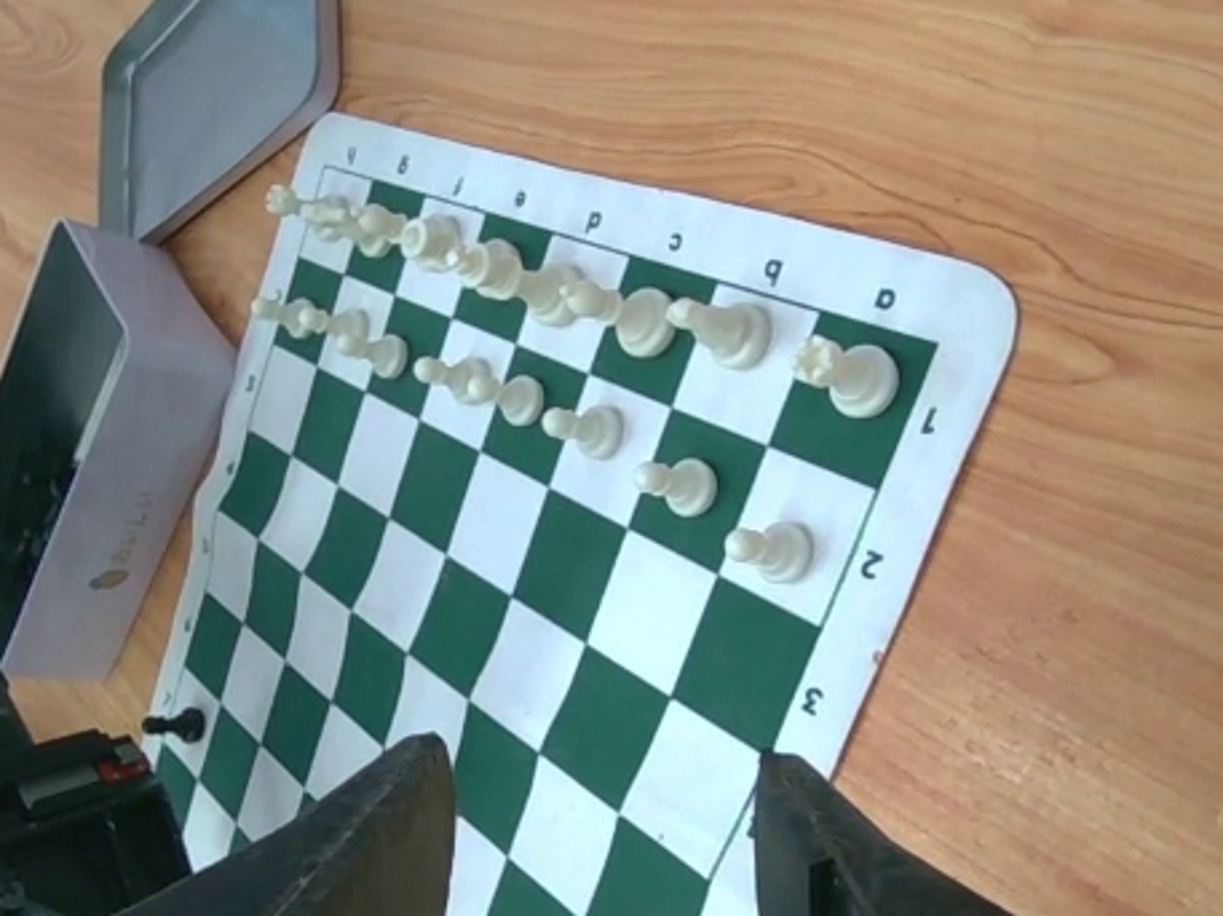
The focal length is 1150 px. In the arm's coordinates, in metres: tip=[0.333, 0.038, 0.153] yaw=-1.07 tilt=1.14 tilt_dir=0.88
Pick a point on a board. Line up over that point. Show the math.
Board: pixel (445, 585)
Going straight down, the gripper lands at: (1015, 769)
Gap right in the image ≈ -0.198 m
Gap up in the image ≈ 0.064 m
Image right, in the arm's axes = (cos(yaw), sin(yaw)) = (cos(-1.07), sin(-1.07)) = (0.480, -0.877)
Image up, in the arm's axes = (-sin(yaw), cos(yaw)) = (0.877, 0.480)
Move = gap right · image right + gap up · image up = -0.198 · (0.480, -0.877) + 0.064 · (0.877, 0.480) = (-0.039, 0.204) m
Target = tip + move = (0.333, 0.038) + (-0.039, 0.204) = (0.294, 0.242) m
Distance to move = √((-0.039)² + 0.204²) = 0.208 m
Lined up to begin with (within 0.02 m)? 0.208 ≥ 0.02, so no
